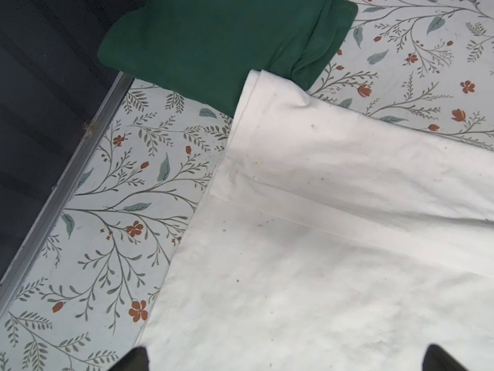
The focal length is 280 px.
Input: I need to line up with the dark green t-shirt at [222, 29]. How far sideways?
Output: 64 millimeters to the left
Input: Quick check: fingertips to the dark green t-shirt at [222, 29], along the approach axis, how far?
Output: Approx. 294 millimeters
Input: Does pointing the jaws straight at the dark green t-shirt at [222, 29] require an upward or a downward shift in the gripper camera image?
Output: Up
